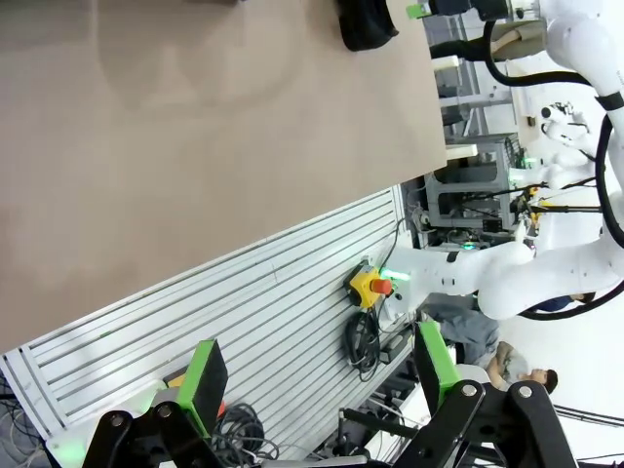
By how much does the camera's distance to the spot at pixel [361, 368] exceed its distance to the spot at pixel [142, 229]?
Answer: 0.51 metres
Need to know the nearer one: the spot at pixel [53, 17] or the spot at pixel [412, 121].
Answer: the spot at pixel [53, 17]
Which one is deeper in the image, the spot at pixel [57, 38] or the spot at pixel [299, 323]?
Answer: the spot at pixel [299, 323]
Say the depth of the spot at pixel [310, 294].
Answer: 0.78 metres
